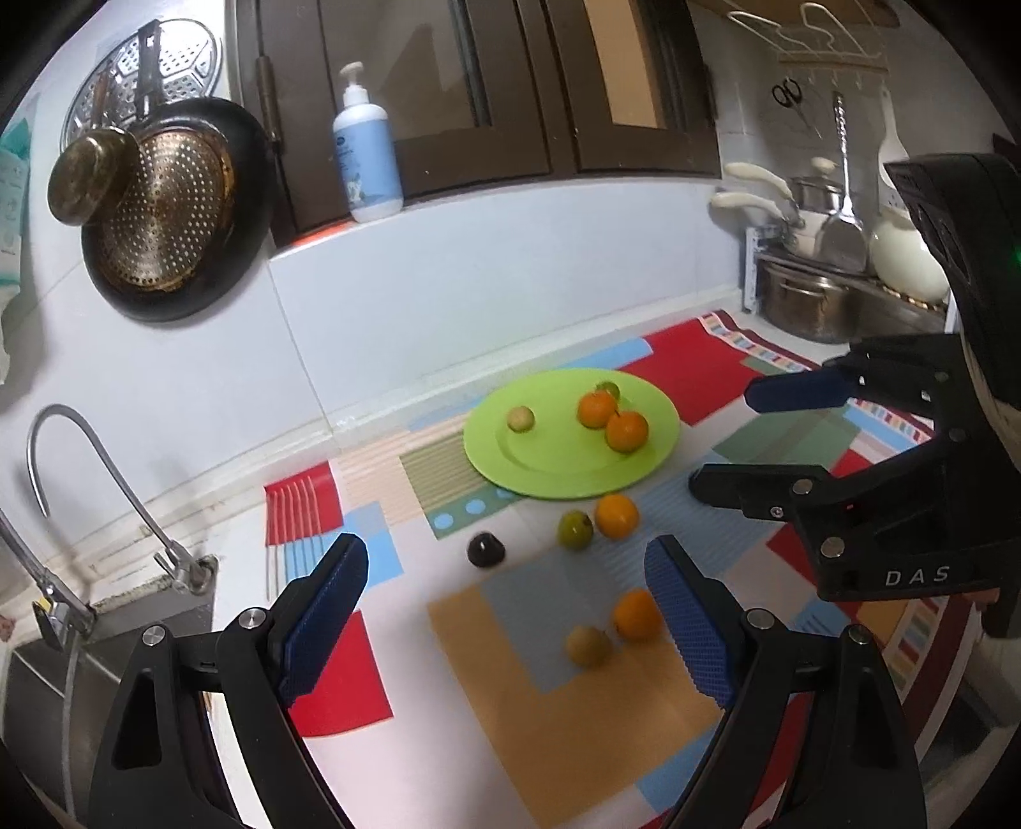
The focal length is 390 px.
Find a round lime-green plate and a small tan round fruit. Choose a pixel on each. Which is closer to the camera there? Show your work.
Round lime-green plate: pixel (561, 458), depth ≈ 37.0 cm
Small tan round fruit: pixel (586, 646), depth ≈ 20.1 cm
Depths: 20.1 < 37.0
Closer to the camera: small tan round fruit
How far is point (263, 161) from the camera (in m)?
0.242
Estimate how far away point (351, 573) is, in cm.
9.7
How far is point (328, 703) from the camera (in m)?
0.198
